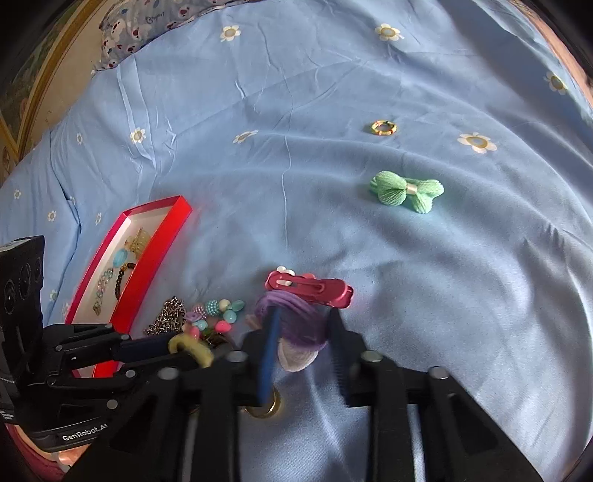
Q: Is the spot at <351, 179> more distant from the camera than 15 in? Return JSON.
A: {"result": false}
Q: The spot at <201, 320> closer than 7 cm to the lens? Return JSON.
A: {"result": false}
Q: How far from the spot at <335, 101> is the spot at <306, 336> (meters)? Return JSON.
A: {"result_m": 0.336}
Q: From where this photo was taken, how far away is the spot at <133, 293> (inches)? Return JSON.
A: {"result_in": 7.8}
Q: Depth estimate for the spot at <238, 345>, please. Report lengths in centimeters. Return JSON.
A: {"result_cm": 13.9}
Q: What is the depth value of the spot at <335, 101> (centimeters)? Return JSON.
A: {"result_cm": 29.2}
